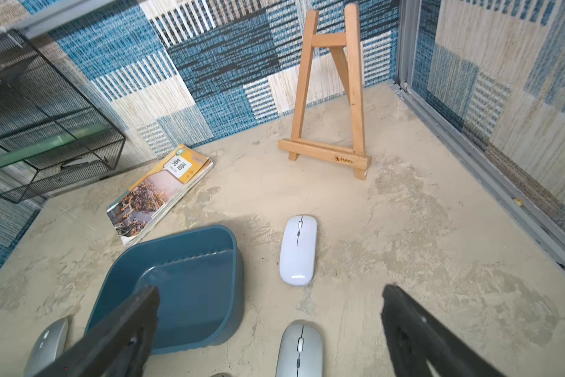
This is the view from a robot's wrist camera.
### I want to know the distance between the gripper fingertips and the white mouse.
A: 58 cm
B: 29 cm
B

